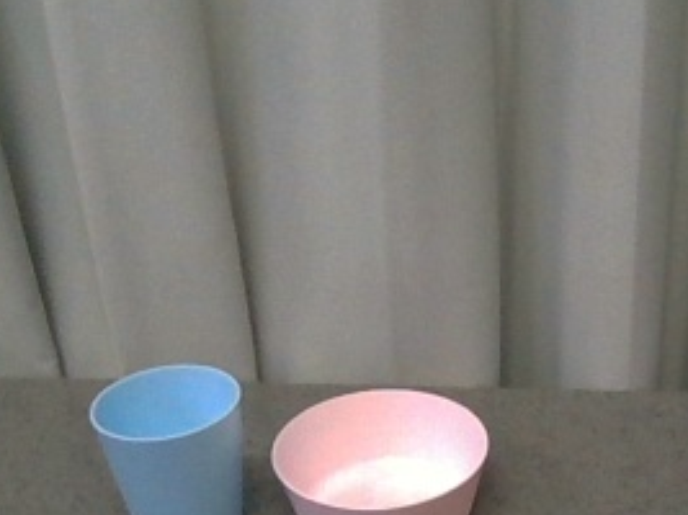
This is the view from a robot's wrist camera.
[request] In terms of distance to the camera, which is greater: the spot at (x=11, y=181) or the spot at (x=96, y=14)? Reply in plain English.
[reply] The spot at (x=11, y=181) lies farther out.
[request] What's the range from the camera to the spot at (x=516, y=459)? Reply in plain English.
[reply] I'd say 61.6 centimetres.
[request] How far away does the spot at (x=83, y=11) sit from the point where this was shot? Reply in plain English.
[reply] Maybe 62.8 centimetres.
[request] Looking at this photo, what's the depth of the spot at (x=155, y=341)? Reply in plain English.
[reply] Estimated at 72.1 centimetres.
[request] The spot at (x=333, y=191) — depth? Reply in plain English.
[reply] The camera is 66.4 centimetres from the spot at (x=333, y=191).
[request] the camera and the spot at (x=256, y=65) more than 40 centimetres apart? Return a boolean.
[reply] true
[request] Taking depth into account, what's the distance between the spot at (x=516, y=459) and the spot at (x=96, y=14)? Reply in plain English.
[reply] Roughly 35.3 centimetres in a straight line.
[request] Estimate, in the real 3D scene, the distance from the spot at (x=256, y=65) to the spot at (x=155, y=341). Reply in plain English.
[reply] ~19.9 centimetres
